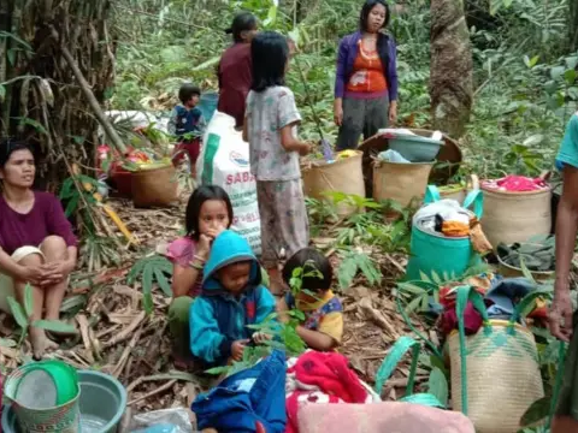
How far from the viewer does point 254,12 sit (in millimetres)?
4837

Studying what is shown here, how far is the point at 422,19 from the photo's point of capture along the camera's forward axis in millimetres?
8835

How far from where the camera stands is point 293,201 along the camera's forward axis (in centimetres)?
345

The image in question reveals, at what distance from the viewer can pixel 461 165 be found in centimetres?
493

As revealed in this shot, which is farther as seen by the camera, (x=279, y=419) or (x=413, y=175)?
(x=413, y=175)

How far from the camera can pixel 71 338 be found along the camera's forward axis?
2.99 meters

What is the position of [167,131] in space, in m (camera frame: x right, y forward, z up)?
(-1.02, 5.66, 0.72)

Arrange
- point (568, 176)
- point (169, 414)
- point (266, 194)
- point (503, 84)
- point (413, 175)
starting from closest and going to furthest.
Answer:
point (568, 176), point (169, 414), point (266, 194), point (413, 175), point (503, 84)

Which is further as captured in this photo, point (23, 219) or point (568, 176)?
point (23, 219)

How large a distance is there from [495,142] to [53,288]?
3847 mm

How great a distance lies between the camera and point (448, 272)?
3427 millimetres

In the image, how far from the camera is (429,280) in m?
3.27

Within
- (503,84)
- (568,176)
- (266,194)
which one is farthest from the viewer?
(503,84)

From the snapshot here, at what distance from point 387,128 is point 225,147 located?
158 cm

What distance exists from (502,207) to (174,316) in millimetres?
2059

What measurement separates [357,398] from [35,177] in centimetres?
206

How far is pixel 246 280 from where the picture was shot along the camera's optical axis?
2641 millimetres

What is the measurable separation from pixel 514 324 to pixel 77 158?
2.41m

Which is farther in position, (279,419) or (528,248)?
(528,248)

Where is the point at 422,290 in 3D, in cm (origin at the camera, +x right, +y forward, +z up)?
(59, 306, -33)

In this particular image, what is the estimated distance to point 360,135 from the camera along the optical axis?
5012mm

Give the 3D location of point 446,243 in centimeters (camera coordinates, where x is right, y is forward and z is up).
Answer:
(78, 339, -13)

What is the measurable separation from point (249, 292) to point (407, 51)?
6.74m
